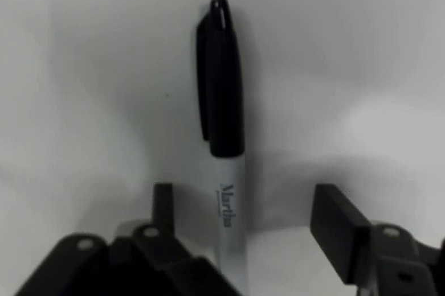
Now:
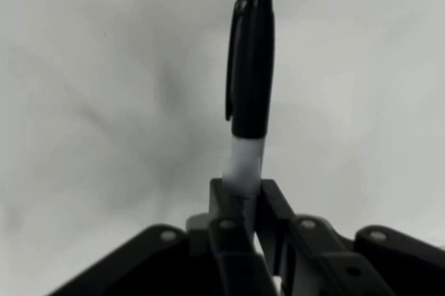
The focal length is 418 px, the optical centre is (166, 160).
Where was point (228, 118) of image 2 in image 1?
moved
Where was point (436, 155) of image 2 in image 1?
out of view
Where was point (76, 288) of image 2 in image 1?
on the gripper
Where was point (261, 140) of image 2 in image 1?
moved
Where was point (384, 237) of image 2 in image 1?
on the gripper
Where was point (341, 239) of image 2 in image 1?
on the gripper
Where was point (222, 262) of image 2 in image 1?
on the gripper
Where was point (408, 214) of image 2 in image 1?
out of view
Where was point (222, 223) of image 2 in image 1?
on the gripper
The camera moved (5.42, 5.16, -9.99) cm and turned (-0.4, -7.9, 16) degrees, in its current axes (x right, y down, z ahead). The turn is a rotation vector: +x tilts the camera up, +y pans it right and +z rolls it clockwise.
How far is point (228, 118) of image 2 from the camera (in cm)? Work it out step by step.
Same point in image 1: it moved, so can't triangulate
Estimated depth ≈ 16.5 cm
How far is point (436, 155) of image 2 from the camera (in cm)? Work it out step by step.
Same point in image 1: out of view, so can't triangulate
Estimated depth ≈ 28.8 cm
